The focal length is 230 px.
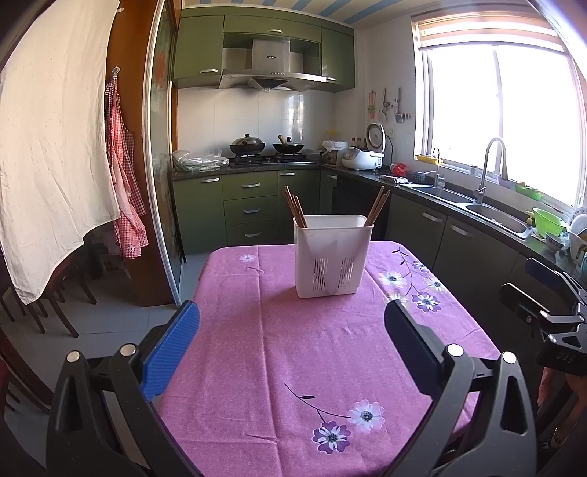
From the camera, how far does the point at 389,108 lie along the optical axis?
1.644m

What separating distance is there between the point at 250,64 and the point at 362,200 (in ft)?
5.411

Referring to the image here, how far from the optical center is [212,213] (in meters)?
1.785

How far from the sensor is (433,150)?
1445 mm

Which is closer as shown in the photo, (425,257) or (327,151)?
(425,257)

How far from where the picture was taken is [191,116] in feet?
5.974

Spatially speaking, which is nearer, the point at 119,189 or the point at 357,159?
the point at 119,189

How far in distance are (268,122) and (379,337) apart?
7.517 feet

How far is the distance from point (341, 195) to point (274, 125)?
1.137 meters

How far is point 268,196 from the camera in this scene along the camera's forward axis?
189.8cm

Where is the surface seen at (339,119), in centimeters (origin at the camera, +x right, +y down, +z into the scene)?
(54.5, -135.9, 224.3)

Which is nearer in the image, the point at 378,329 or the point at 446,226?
the point at 378,329

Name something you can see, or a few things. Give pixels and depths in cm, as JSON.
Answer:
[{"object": "white holder", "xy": [333, 255], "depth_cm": 40.9}, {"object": "bench", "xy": [294, 367], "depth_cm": 30.3}]

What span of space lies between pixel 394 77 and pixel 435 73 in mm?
399

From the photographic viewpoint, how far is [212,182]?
167.6 centimetres

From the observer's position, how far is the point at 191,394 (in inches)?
9.51

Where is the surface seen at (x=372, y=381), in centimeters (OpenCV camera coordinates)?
(12.1, 20.8, 27.2)

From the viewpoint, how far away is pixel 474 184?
1101mm
